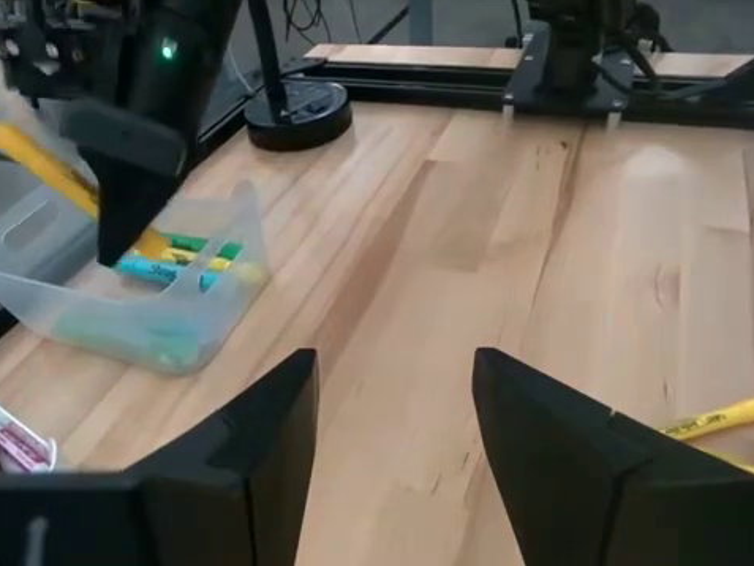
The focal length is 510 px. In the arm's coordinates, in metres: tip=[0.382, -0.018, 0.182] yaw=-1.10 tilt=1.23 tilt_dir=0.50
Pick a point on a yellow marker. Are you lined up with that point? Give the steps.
Yellow marker: at (49, 163)
Spot straight below the gripper: below the picture
Error right in the picture ≈ -0.188 m
Error up in the picture ≈ 0.197 m
Picture right, in the arm's axes = (cos(yaw), sin(yaw)) = (cos(-1.10), sin(-1.10)) = (0.454, -0.891)
Picture up, in the arm's axes = (-sin(yaw), cos(yaw)) = (0.891, 0.454)
Move = error right * picture right + error up * picture up = -0.188 * (0.454, -0.891) + 0.197 * (0.891, 0.454) = (0.090, 0.257) m
Goal = tip + move = (0.382, -0.018) + (0.090, 0.257) = (0.472, 0.239) m
Distance to move = sqrt(0.090^2 + 0.257^2) = 0.272 m
Lined up (within 0.02 m)? 0.272 >= 0.02, so no
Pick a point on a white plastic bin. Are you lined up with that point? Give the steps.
White plastic bin: at (150, 326)
Spot straight below the gripper: below the picture
Error right in the picture ≈ -0.150 m
Error up in the picture ≈ 0.159 m
Picture right, in the arm's axes = (cos(yaw), sin(yaw)) = (cos(-1.10), sin(-1.10)) = (0.454, -0.891)
Picture up, in the arm's axes = (-sin(yaw), cos(yaw)) = (0.891, 0.454)
Move = error right * picture right + error up * picture up = -0.150 * (0.454, -0.891) + 0.159 * (0.891, 0.454) = (0.074, 0.206) m
Goal = tip + move = (0.382, -0.018) + (0.074, 0.206) = (0.456, 0.188) m
Distance to move = sqrt(0.074^2 + 0.206^2) = 0.219 m
Lined up (within 0.02 m)? 0.219 >= 0.02, so no
